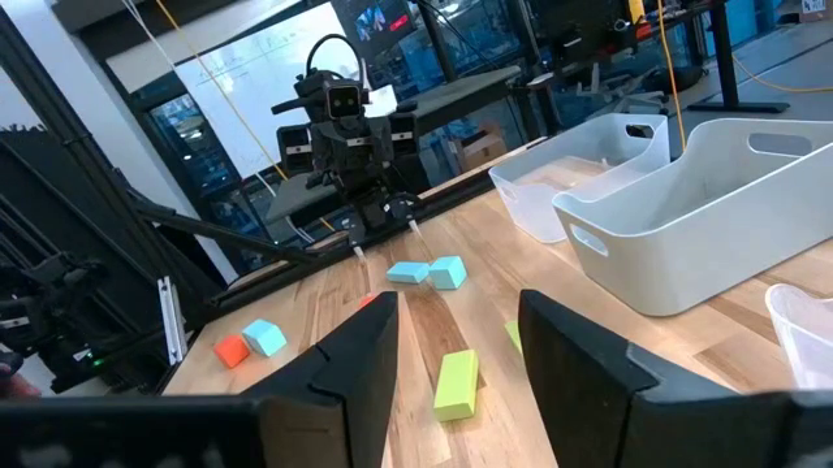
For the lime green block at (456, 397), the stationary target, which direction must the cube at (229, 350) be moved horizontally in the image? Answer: Right
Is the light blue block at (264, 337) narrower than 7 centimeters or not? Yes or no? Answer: Yes
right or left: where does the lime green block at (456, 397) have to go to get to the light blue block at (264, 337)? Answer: Left
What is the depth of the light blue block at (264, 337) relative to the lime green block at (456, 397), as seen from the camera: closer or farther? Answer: Farther
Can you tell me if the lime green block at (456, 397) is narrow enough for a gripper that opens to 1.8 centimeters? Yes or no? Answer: No
